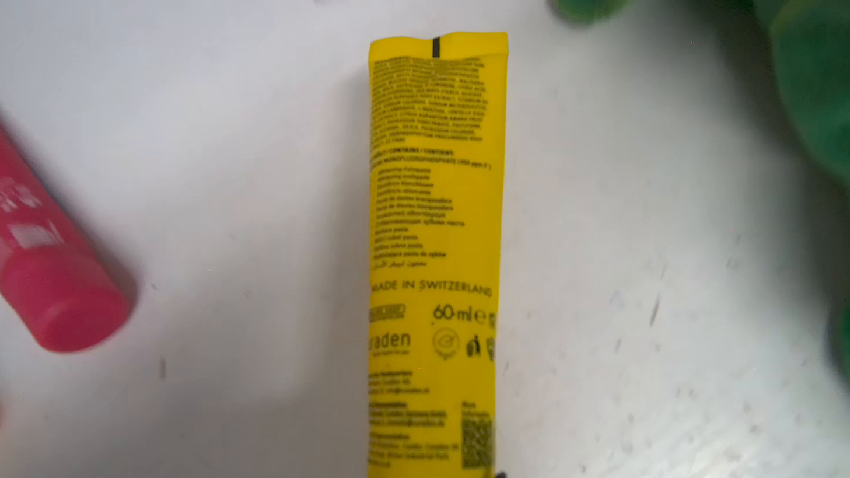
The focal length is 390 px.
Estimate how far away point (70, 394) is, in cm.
15.6
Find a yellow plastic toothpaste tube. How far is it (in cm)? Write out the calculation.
Location: (436, 237)
Edge pixels: (369, 333), (496, 333)
Size in pixels = 496 - 369 = 127 px
Physical size ~ 3.0 cm
Depth = focal length * physical size / size in pixels = 390 * 3.0 / 127 = 9.2 cm
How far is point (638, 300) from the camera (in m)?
0.136
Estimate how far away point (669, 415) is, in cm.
12.8
